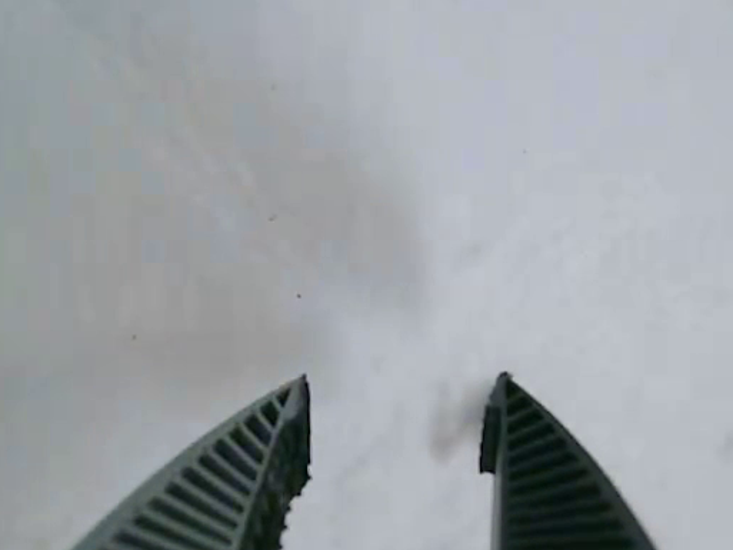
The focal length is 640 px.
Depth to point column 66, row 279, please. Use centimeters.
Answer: about 14.0cm
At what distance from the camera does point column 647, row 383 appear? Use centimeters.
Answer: about 17.0cm
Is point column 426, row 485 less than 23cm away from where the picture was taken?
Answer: yep
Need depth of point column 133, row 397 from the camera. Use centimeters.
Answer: about 14.1cm
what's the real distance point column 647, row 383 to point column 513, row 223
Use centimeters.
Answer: about 5.5cm
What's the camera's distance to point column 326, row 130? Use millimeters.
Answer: about 154mm
